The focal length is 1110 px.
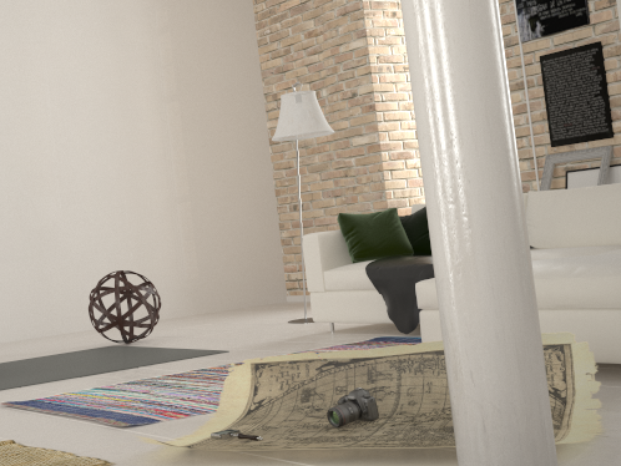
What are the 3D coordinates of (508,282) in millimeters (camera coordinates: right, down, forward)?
(478, 121, 2957)

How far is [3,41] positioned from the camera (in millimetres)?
9553

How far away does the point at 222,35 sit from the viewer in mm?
11062

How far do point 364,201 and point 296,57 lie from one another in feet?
5.30

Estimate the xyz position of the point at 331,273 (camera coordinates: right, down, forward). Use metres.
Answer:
(0.12, 0.26, 7.50)

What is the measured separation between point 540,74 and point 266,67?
3273 millimetres

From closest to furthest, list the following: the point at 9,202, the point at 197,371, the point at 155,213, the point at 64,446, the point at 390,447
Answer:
the point at 390,447 < the point at 64,446 < the point at 197,371 < the point at 9,202 < the point at 155,213

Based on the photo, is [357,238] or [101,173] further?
[101,173]

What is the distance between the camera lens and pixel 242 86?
36.7ft

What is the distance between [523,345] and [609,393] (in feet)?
5.18

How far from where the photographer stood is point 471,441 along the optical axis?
2991mm

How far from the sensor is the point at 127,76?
10.3 m

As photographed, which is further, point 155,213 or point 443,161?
point 155,213

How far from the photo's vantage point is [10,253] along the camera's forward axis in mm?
9479

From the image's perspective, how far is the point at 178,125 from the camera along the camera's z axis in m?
10.7

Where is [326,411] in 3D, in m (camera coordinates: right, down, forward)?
(0.05, 0.67, 4.33)

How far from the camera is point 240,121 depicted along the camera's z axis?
1113 centimetres

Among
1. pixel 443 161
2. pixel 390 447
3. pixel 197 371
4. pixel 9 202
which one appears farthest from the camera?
pixel 9 202

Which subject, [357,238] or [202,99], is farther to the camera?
[202,99]

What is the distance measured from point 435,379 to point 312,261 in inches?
131

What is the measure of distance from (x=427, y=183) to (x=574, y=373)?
1.46 meters

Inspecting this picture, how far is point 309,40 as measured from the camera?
10.7m

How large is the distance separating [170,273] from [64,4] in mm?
2709
